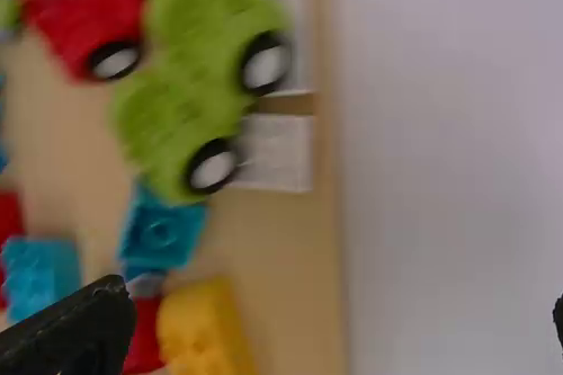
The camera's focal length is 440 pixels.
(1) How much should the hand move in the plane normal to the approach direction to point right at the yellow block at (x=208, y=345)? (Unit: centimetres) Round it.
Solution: Go 6 cm left and 10 cm down.
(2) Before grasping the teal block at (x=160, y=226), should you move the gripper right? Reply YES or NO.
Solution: NO
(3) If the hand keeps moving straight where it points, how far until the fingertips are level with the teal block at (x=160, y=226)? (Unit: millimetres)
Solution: 95 mm in the pointing direction.
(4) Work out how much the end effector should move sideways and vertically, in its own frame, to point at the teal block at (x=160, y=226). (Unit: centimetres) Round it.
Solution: You'd move 8 cm left and 5 cm down.
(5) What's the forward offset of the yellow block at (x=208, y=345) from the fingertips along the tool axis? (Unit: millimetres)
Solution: Around 66 mm forward.
